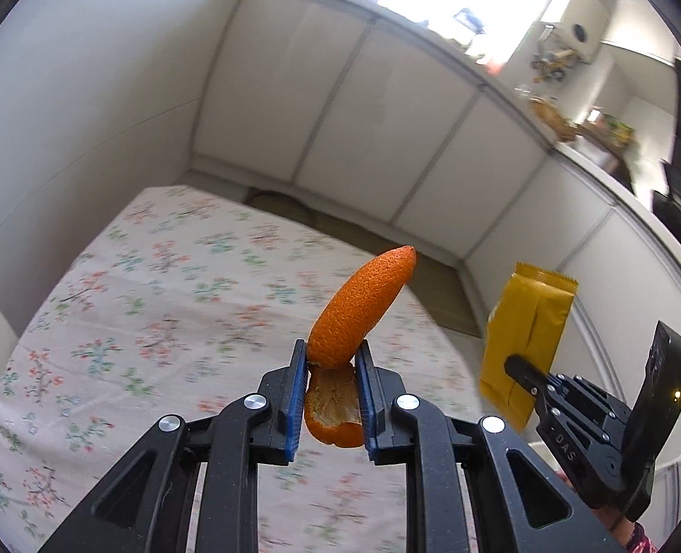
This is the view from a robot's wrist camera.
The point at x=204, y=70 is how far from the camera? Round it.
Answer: Roughly 23in
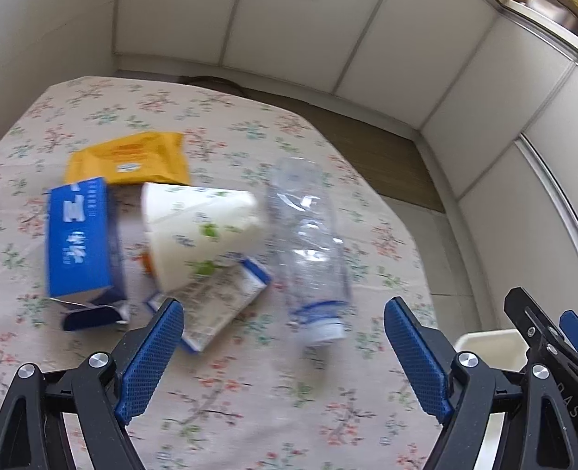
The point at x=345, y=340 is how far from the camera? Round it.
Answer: Roughly 10in
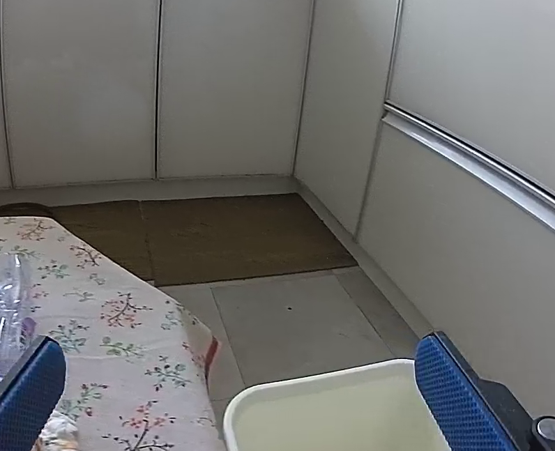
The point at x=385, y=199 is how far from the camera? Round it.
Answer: Roughly 33in
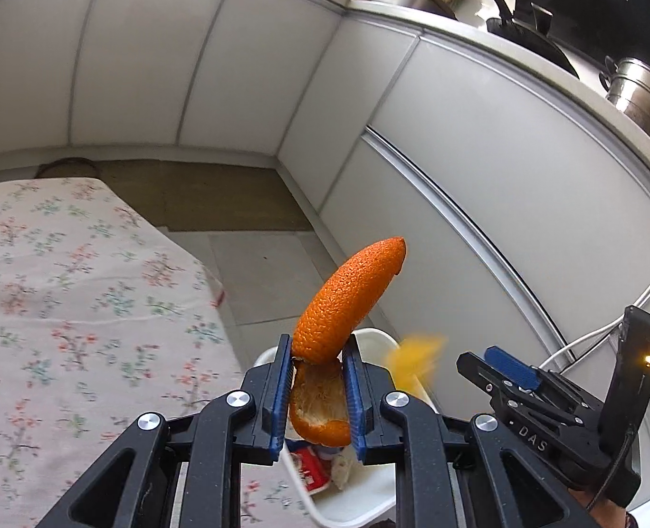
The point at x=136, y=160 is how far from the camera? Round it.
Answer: Roughly 33in
